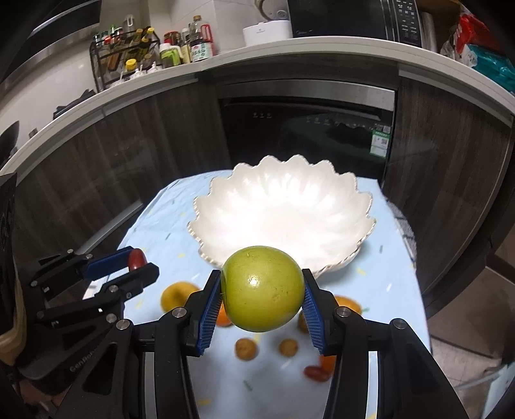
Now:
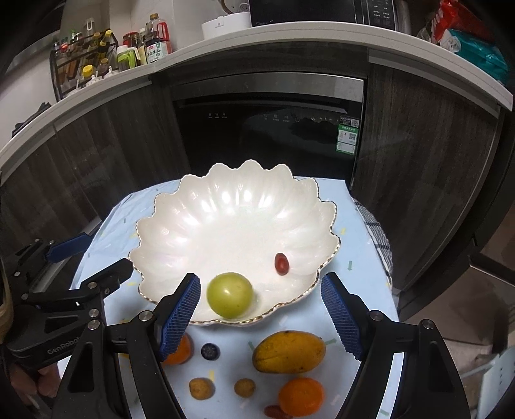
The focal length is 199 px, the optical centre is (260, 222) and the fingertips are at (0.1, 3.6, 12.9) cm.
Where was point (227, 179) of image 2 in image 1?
[276, 170]
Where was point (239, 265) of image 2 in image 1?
[284, 241]
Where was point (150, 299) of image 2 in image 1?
[211, 260]
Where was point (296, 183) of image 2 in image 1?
[338, 177]
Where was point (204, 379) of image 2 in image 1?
[250, 339]
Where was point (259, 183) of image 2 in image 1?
[305, 175]
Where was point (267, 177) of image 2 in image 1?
[312, 170]
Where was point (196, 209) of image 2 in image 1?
[247, 194]
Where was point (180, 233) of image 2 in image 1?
[233, 213]
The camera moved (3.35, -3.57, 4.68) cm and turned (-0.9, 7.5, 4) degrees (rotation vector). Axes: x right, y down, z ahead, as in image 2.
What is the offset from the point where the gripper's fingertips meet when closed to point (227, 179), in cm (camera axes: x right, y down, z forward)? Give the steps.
In image 1: (276, 170)
Lens distortion: too large to triangulate
Depth by eye: about 35.5 cm
Right of the camera: about -6.0 cm
Down from the camera: about -7.9 cm
From the fingertips = (right, down, depth) - fingertips = (-6.0, -7.9, 35.5) - (0.1, 3.6, 12.9) = (-6.1, -11.5, 22.6) cm
Between the fingers? no
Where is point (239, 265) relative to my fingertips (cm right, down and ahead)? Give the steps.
In image 1: (284, 241)
Lens distortion: small
With the camera's turn undone = (284, 241) rotated by (0.9, -7.5, -4) degrees = (259, 237)
Shift in y = 237 - 265 = -28 px
Pixels from centre = 237 - 222 = 15 px
Depth = (focal length * move down - pixels from centre * move ahead) / shift = (199 * (-3.57) - 15 * 4.68) / (-28) = (-710.43 - 70.2) / (-28) = -780.63 / (-28) = 27.9 cm
Right of the camera = (x - centre x) * depth / focal length = (239 - 260) * 27.9 / 199 = -2.9 cm
Down from the camera = (y - centre y) * depth / focal length = (265 - 222) * 27.9 / 199 = 6.0 cm
From the fingertips = (right, down, depth) - fingertips = (-2.9, 6.0, 27.9) - (0.1, 3.6, 12.9) = (-3.0, 2.4, 15.0) cm
Between the fingers? no
